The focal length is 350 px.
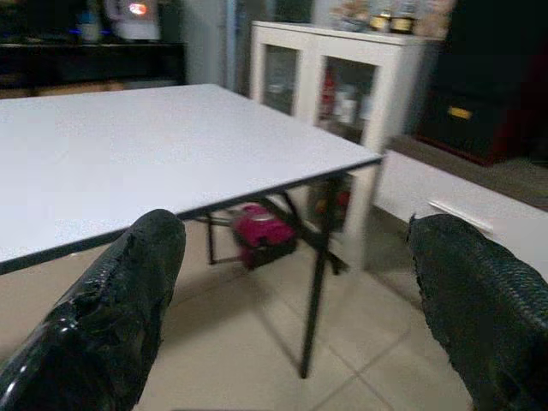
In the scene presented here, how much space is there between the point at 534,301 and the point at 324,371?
996 millimetres

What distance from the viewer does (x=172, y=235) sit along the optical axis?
0.297 feet

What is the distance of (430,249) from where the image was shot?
0.087m

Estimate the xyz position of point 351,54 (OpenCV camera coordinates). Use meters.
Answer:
(0.228, -0.432, 1.016)

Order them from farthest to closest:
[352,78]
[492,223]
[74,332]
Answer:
[352,78] > [492,223] > [74,332]

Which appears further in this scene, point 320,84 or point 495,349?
point 320,84

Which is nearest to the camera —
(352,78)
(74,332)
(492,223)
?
(74,332)

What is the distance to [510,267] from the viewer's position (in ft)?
0.221

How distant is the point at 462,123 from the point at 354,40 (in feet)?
1.256

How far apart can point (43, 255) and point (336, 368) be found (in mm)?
833

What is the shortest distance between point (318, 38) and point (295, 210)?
1.961 feet

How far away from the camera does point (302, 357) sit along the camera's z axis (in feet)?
2.945

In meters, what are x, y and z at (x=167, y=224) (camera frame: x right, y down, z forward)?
(-0.027, 0.006, 0.090)

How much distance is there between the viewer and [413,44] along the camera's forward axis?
3.003 feet

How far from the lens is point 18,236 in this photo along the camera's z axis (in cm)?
36.8

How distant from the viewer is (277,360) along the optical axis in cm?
96.1

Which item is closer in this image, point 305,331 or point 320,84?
point 305,331

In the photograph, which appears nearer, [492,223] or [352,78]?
[492,223]

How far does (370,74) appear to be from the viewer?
3.317 feet

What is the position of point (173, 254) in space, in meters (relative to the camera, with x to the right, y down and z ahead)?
(-0.026, 0.014, 0.090)

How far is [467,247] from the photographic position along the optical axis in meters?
0.076

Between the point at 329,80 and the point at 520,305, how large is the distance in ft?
3.805

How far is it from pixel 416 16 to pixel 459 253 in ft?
4.085
